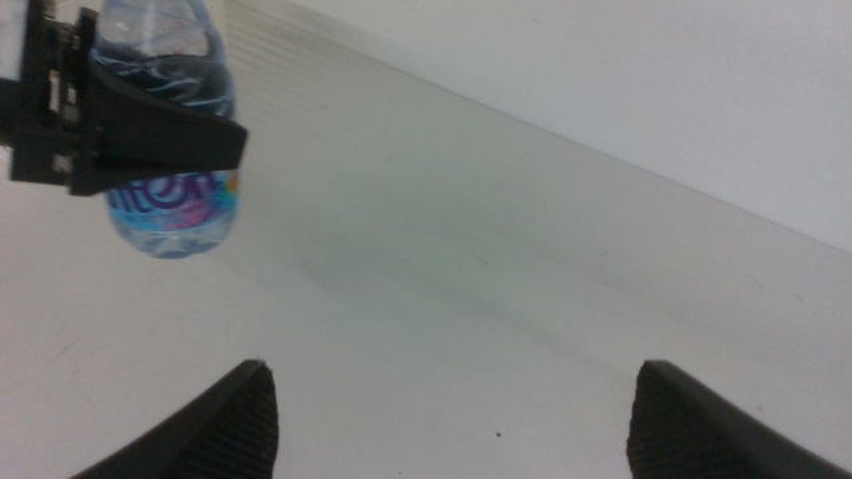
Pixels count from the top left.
Distance from the fingertips to the bottle: 230 mm.
